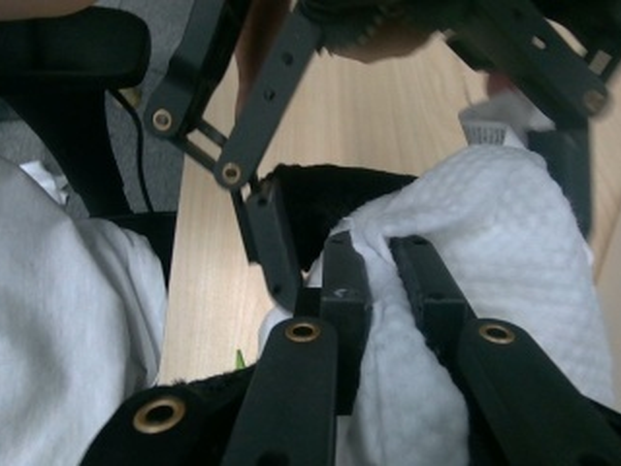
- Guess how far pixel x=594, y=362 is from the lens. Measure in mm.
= 100
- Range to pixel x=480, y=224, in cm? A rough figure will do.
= 11
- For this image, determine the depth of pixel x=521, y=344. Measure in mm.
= 65
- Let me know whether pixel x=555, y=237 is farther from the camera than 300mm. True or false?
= false
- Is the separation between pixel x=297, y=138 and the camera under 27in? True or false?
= true
